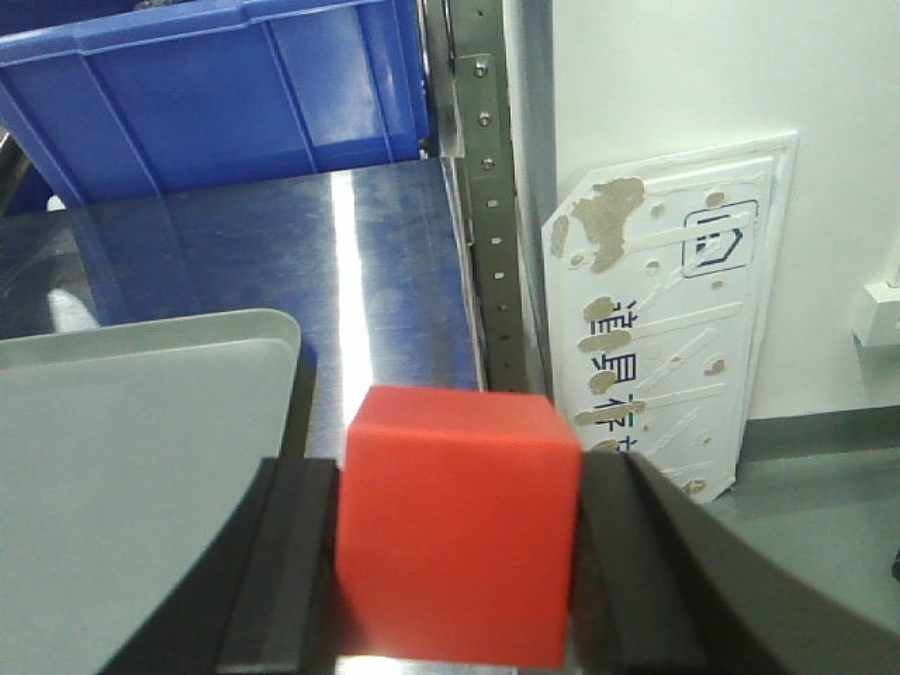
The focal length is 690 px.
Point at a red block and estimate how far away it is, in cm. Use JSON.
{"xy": [463, 522], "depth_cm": 9.4}
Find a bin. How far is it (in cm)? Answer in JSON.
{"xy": [213, 99], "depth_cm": 55.4}
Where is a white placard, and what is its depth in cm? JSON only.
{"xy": [661, 324], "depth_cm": 97.4}
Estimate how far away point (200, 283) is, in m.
0.477
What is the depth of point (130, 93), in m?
0.541
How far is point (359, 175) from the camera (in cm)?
56.3
